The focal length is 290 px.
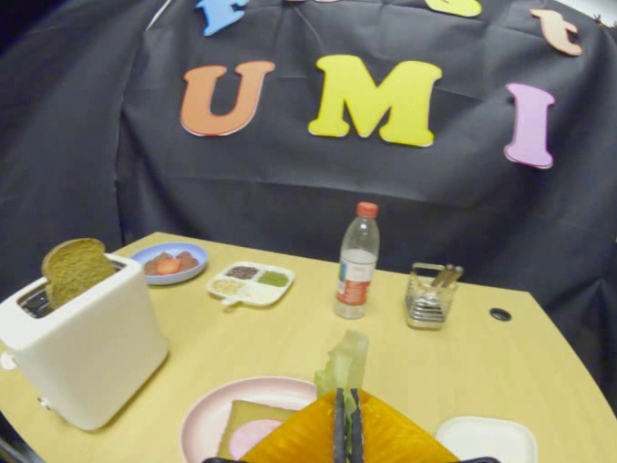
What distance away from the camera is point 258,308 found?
0.52 meters

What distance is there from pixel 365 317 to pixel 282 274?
218 millimetres

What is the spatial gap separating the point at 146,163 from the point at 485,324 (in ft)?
3.81

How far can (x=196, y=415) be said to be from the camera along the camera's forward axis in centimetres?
23.7

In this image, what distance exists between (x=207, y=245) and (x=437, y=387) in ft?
2.39

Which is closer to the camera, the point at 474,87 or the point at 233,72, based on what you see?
the point at 474,87

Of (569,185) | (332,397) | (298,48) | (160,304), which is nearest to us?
(332,397)

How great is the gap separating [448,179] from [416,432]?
0.79 meters

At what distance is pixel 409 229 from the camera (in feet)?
2.60

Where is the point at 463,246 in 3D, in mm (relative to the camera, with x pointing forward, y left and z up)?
(771, -448, -42)

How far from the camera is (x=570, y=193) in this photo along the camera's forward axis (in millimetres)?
607

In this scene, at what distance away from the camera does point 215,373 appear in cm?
33.7

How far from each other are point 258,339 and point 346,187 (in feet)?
1.77

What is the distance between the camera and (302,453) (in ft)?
0.24

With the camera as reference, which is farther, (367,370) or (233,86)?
(233,86)

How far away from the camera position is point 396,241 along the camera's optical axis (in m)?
0.81

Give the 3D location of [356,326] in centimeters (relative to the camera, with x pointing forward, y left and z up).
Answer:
(46.9, -7.9, -18.5)

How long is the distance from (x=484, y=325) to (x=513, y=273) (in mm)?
411

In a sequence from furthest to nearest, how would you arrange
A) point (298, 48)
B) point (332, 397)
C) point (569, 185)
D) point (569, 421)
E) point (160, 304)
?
1. point (298, 48)
2. point (569, 185)
3. point (160, 304)
4. point (569, 421)
5. point (332, 397)

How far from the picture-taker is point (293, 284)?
619mm

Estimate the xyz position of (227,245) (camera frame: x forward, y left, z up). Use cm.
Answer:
(84.6, 24.1, -4.3)

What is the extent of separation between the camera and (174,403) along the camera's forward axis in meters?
0.27

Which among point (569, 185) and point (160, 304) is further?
point (569, 185)
